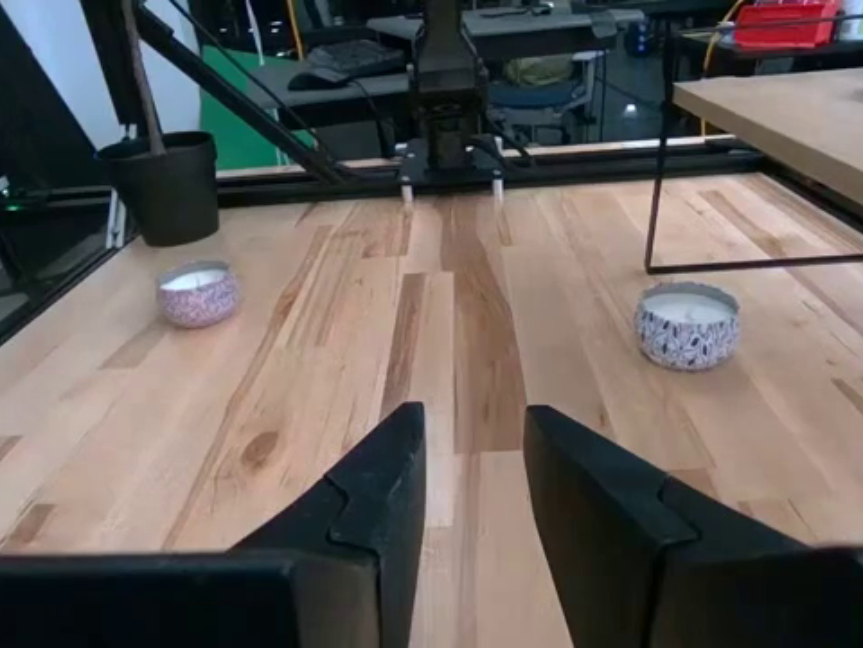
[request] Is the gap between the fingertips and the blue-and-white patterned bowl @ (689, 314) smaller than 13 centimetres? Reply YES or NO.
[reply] NO.
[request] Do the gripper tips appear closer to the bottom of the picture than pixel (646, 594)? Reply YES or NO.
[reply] NO.
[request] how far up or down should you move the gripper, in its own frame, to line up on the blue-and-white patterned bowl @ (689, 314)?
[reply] 6.5 centimetres down.
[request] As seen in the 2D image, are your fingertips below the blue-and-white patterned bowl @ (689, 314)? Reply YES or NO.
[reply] YES.
